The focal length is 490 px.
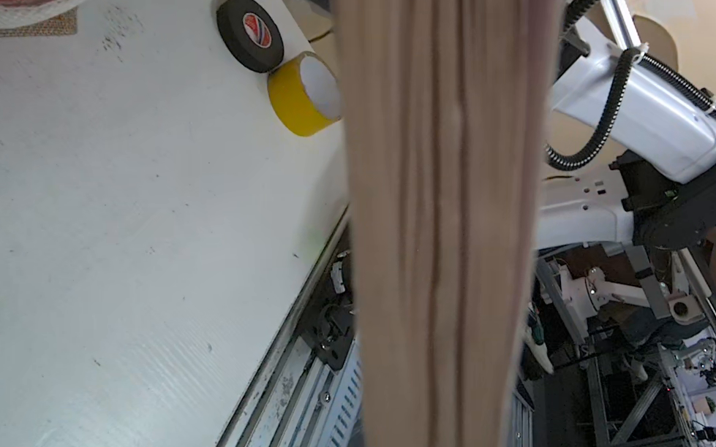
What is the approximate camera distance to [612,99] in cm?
32.4

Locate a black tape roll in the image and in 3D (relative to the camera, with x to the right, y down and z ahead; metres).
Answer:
[251,31], at (-0.122, -0.216, 0.587)

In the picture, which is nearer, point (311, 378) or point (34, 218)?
point (34, 218)

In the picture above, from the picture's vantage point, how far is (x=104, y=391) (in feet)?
1.22

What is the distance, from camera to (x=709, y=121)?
35.6 centimetres

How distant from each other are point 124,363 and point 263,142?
266mm

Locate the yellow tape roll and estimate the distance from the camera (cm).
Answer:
(300,105), 59.1 cm

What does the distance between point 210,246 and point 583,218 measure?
0.35 meters

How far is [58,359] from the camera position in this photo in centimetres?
35.5

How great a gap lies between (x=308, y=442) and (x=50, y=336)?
0.24m

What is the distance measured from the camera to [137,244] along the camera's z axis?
41.9 centimetres

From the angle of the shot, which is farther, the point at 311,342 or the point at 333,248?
the point at 333,248

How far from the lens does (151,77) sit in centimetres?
47.9

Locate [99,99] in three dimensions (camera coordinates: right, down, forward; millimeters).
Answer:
(-206, -98, 430)

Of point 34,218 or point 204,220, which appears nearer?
point 34,218

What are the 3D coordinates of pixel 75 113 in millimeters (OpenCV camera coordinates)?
(-213, -82, 410)

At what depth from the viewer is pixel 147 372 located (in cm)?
39.7

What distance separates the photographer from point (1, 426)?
32.4 centimetres

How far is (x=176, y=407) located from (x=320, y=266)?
8.60 inches
